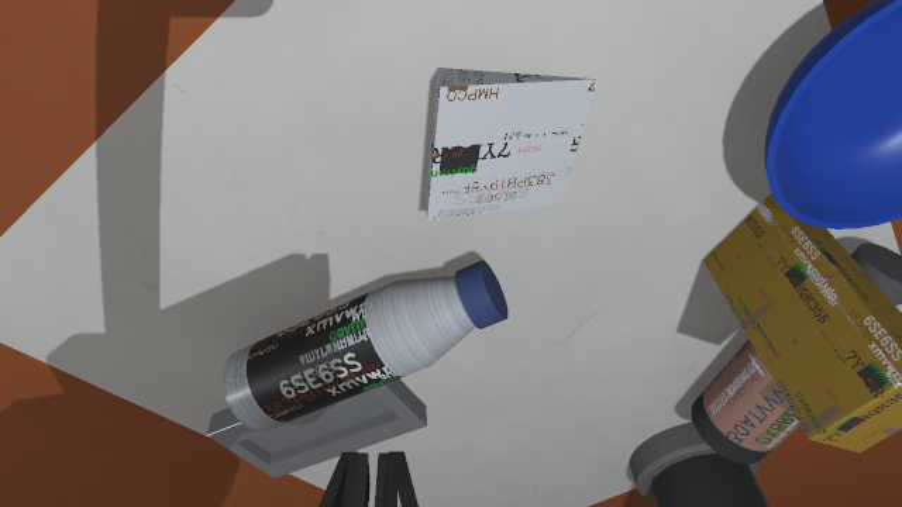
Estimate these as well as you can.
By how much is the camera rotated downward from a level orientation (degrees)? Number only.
48

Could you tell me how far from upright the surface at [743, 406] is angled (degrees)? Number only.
30

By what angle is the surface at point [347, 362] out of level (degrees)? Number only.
31

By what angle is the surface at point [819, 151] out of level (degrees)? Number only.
29

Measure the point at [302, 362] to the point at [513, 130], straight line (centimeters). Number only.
14.6

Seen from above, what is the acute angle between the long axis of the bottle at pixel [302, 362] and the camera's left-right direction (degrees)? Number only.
28

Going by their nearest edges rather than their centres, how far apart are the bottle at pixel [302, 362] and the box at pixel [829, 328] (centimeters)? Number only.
10.4

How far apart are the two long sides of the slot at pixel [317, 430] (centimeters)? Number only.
3.2

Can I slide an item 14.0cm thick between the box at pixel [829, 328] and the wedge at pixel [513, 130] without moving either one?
Nope.

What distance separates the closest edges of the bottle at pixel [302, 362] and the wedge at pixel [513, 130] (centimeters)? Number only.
2.4

